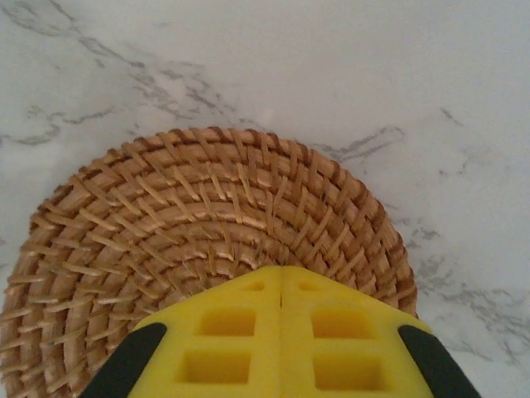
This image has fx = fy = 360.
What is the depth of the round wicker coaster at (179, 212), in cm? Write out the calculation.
Physical size ≈ 9.7 cm
Edges: (6, 291), (379, 201)
Size in pixels = √((379 − 6)² + (291 − 201)²) = 384 px
Depth = focal length × physical size ÷ size in pixels = 360 × 9.7 ÷ 384 = 9.1 cm
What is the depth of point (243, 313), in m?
0.072
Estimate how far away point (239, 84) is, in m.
0.097
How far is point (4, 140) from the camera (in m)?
0.092
